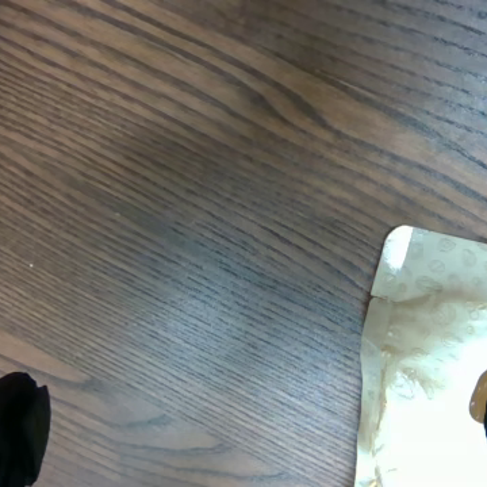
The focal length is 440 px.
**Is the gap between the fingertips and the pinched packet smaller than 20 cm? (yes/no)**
yes

